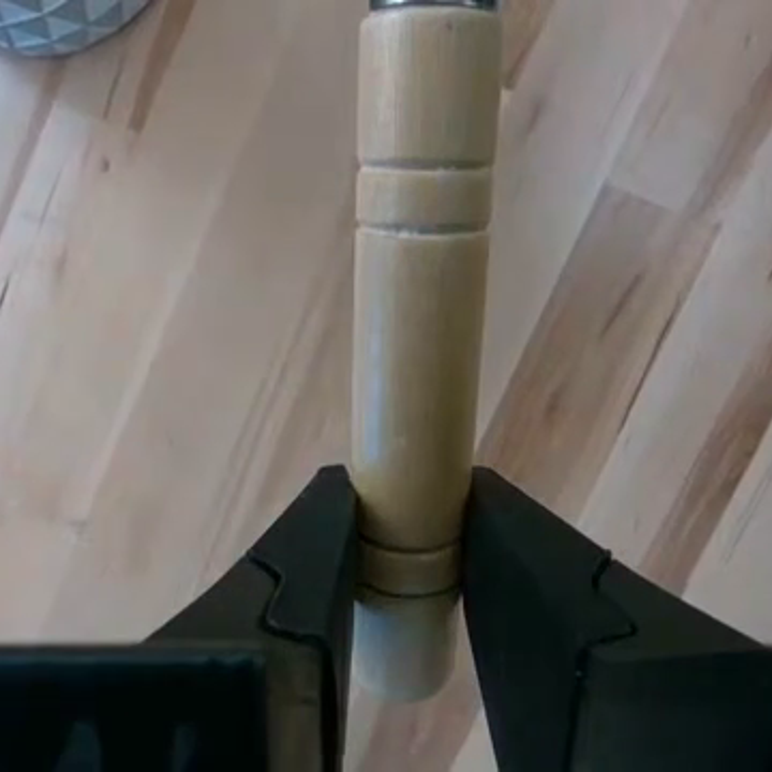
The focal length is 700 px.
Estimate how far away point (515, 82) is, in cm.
26.0
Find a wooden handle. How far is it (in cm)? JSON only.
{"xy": [427, 43], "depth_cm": 7.6}
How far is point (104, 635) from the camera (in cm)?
29.8
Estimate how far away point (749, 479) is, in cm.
24.6
